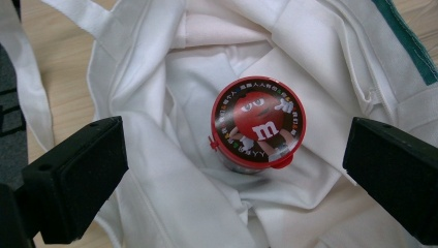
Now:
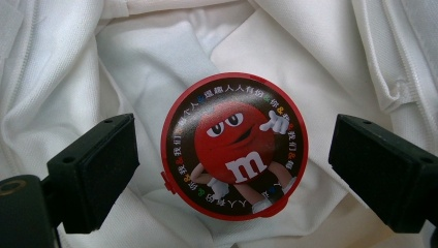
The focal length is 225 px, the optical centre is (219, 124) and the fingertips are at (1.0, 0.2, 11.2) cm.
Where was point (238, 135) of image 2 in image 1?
[261, 111]
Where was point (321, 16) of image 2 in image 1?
[319, 51]
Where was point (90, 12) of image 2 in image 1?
[166, 42]
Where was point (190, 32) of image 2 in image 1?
[225, 60]
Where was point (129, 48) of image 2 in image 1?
[182, 68]
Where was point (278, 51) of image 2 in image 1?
[289, 76]
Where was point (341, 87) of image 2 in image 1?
[335, 101]
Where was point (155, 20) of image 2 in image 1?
[201, 51]
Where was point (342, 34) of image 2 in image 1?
[334, 64]
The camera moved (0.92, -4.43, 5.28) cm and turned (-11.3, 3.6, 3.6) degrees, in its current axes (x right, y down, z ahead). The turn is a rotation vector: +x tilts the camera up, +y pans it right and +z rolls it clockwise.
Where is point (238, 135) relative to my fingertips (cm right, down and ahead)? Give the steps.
In image 1: (261, 111)
Lens distortion: small
Corrected for the turn = (261, 111) rotated by (11.3, -3.6, -3.6) degrees = (245, 63)
Disparity in y = 63 - 135 = -72 px
Pixels from centre = 63 - 124 = -61 px
Depth = (focal length * move down - pixels from centre * move ahead) / disparity = (225 * (-4.43) - (-61) * 5.28) / (-72) = (-996.75 - (-322.08)) / (-72) = -674.67 / (-72) = 9.4 cm
Right of the camera = (x - centre x) * depth / focal length = (238 - 219) * 9.4 / 225 = 0.8 cm
Down from the camera = (y - centre y) * depth / focal length = (135 - 124) * 9.4 / 225 = 0.5 cm
From the fingertips = (right, down, depth) - fingertips = (0.8, 0.5, 9.4) - (1.0, 0.2, 11.2) = (-0.2, 0.3, -1.8) cm
Between the fingers? yes
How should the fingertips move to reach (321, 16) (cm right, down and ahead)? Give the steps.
In image 1: (319, 51)
Lens distortion: small
Corrected for the turn = (319, 51) rotated by (11.3, -3.6, -3.6) degrees = (304, -6)
Disparity in y = -6 - 16 = -22 px
Pixels from centre = -6 - 124 = -130 px
Depth = (focal length * move down - pixels from centre * move ahead) / disparity = (225 * (-4.43) - (-130) * 5.28) / (-22) = (-996.75 - (-686.4)) / (-22) = -310.35 / (-22) = 14.1 cm
Right of the camera ~ 6.5 cm
Down from the camera ~ -6.9 cm
From the fingertips = (right, down, depth) - fingertips = (6.5, -6.9, 14.1) - (1.0, 0.2, 11.2) = (5.5, -7.1, 2.9) cm
Between the fingers? no
